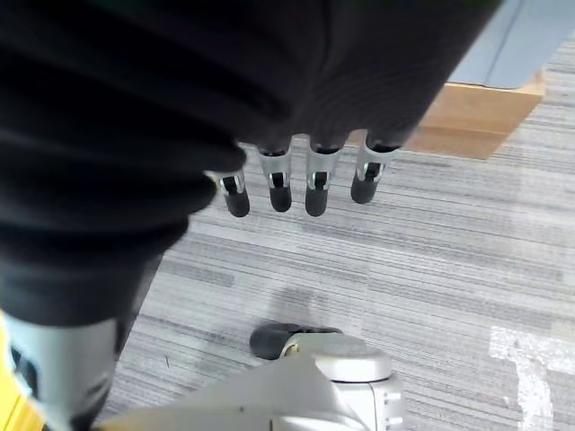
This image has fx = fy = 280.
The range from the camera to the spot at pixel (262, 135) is 8.0cm.
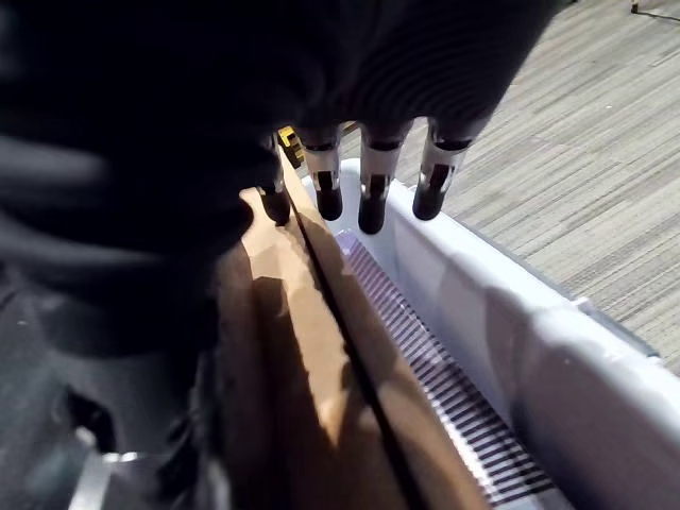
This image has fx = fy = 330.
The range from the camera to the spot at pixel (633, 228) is 65.2cm.
